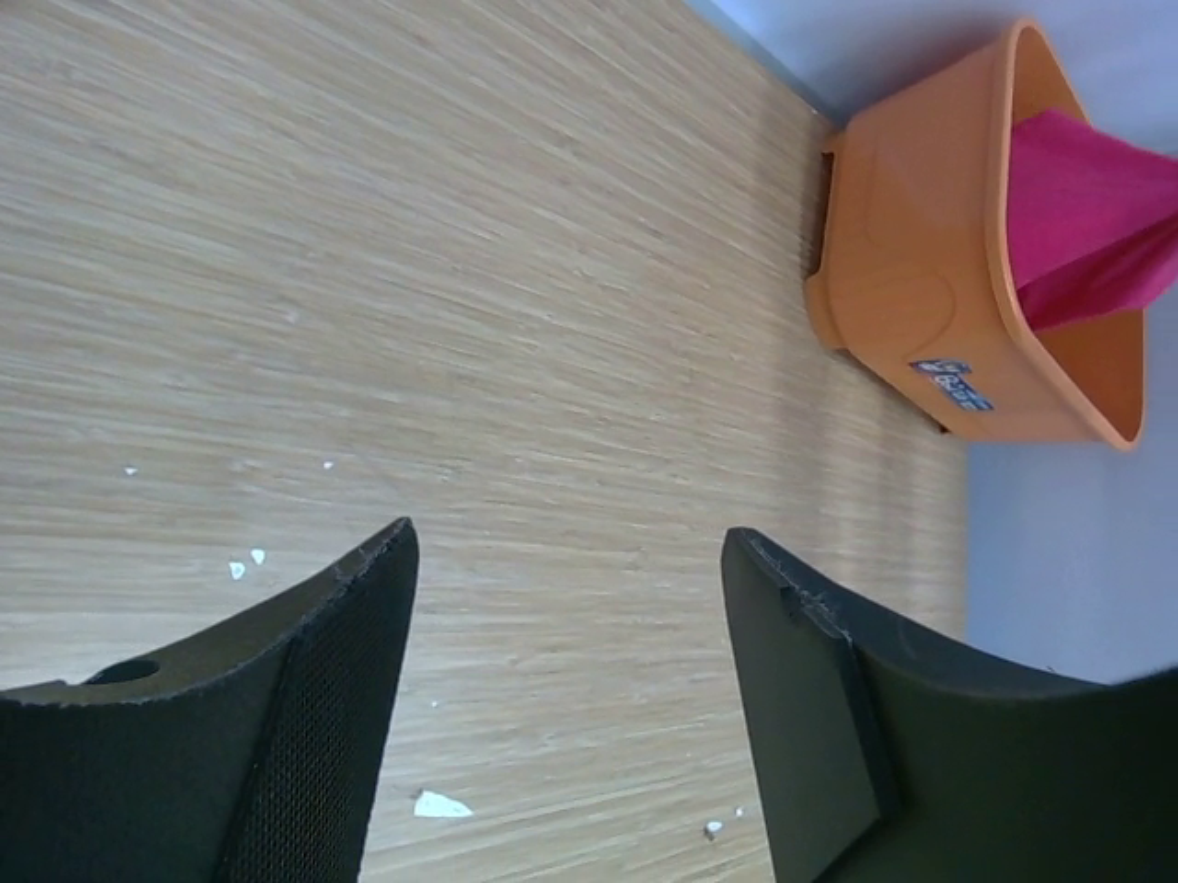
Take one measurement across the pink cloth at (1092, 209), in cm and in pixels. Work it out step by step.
Actual span ≈ 15.6 cm
Opposite edges: (1092, 129), (1092, 317)
Span in the image = 317 − 129 = 188 px
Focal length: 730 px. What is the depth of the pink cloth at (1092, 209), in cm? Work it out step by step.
Depth = focal length × actual span ÷ span in the image = 730 × 15.6 ÷ 188 = 60.6 cm
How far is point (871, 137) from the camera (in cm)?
61.1
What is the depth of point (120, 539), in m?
0.285
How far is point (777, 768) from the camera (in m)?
0.109
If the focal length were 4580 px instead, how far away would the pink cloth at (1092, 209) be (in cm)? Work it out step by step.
Depth = focal length × actual span ÷ span in the image = 4580 × 15.6 ÷ 188 = 380.0 cm
